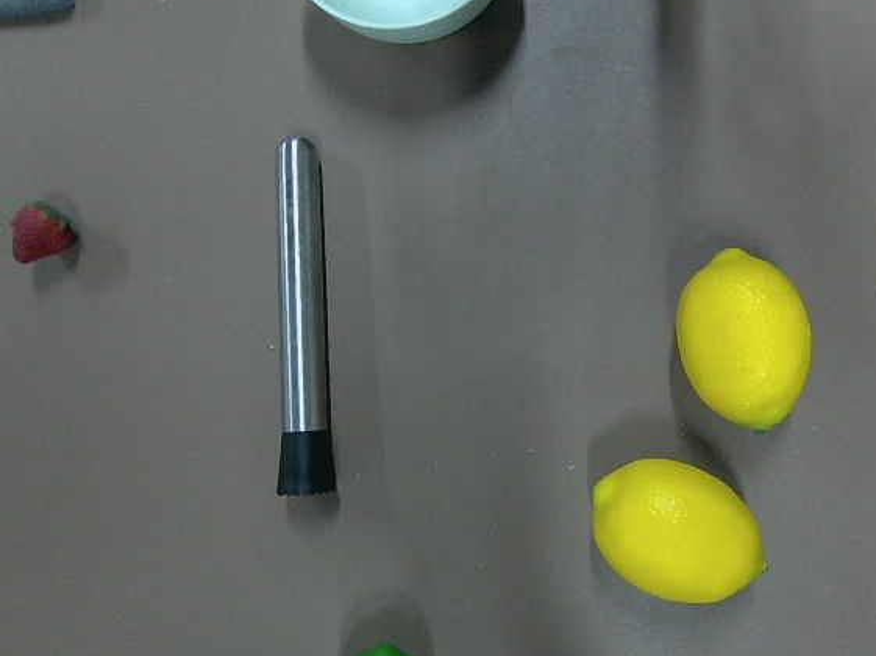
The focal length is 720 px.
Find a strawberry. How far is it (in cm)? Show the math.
Location: (41, 233)
Opposite edges: (35, 201), (48, 256)
Size in the image = sqrt((48 - 35)**2 + (256 - 201)**2) = 57 px
True size ~ 3.2 cm
Depth = focal length * true size / size in the image = 720 * 3.2 / 57 = 40.4 cm
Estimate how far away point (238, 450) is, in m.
0.428
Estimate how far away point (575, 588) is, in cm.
40.2
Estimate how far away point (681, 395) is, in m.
0.404
